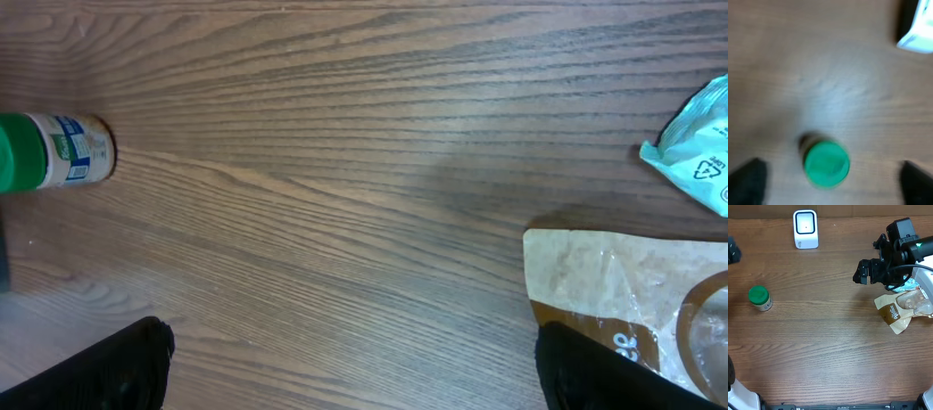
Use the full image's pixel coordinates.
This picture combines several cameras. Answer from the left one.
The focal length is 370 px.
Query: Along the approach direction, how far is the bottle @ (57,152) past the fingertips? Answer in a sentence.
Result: In the gripper's forward direction, the gap from the tips to the bottle @ (57,152) measures 23.1 centimetres.
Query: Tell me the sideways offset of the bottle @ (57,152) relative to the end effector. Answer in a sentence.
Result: For the fingers to line up with the bottle @ (57,152), the hand should shift 26.3 centimetres to the left.
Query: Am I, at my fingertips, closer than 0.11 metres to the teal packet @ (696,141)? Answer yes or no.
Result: No.
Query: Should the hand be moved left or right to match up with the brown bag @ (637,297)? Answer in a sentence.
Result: The side of the gripper that the brown bag @ (637,297) is on is the right.
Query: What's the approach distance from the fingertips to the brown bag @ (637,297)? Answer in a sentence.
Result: The forward offset of the brown bag @ (637,297) from the gripper's fingertips along the tool axis is 7.7 centimetres.
